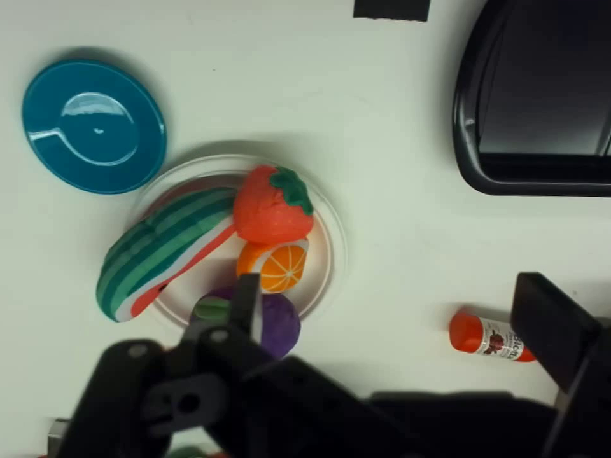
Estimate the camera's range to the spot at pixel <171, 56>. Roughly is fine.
0.32 m

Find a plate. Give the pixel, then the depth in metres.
<324, 255>, 0.39 m

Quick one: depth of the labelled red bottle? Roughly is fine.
0.40 m

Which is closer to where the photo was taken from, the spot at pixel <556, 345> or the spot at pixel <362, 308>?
the spot at pixel <556, 345>

